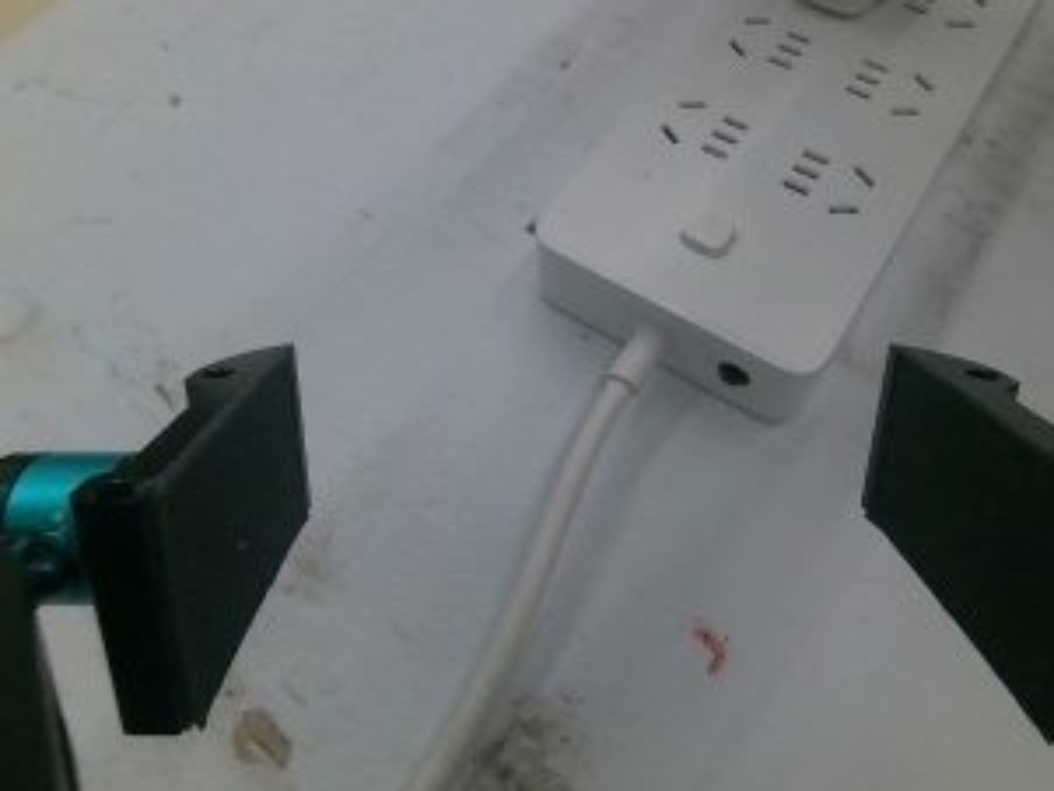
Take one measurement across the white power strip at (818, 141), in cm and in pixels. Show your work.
Real size: about 8.4 cm
Opposite edges: (680, 62), (919, 200)
Apparent size = sqrt((919 - 680)^2 + (200 - 62)^2) = 276 px
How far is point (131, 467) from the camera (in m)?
0.07
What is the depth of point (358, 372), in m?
0.23
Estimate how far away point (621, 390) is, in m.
0.20
